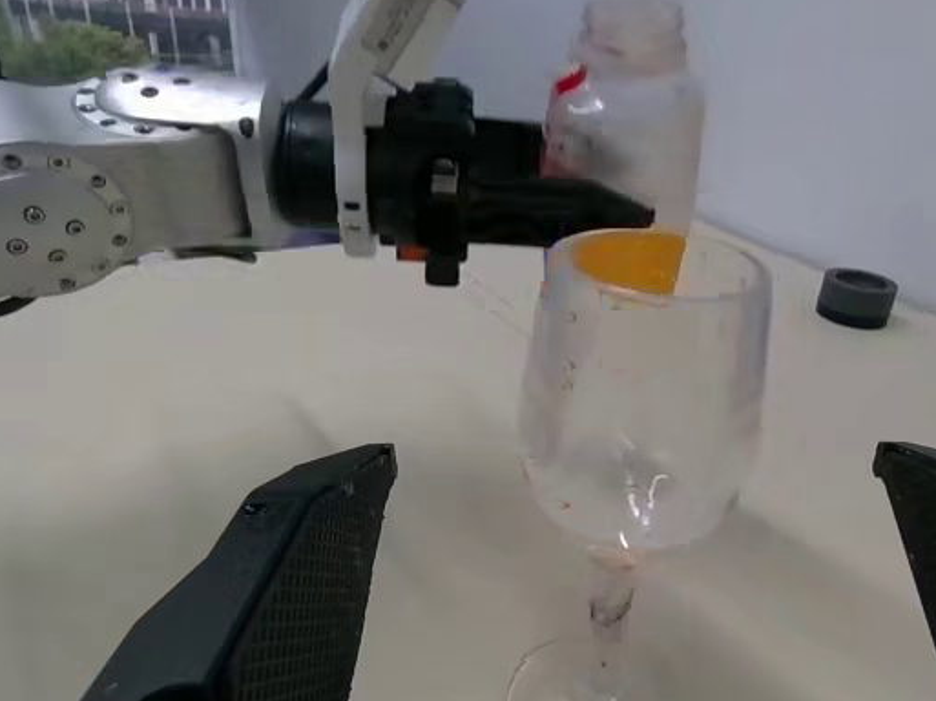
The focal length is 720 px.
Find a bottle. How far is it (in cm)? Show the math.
Position in the image: (623, 128)
Opposite edges: (552, 101), (702, 117)
Size in the image = sqrt((702 - 552)^2 + (117 - 101)^2) = 151 px
Real size: about 5.5 cm
Depth = focal length * real size / size in the image = 720 * 5.5 / 151 = 26.2 cm
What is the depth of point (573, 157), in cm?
25.6
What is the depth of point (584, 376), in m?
0.176
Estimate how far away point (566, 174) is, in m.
0.259
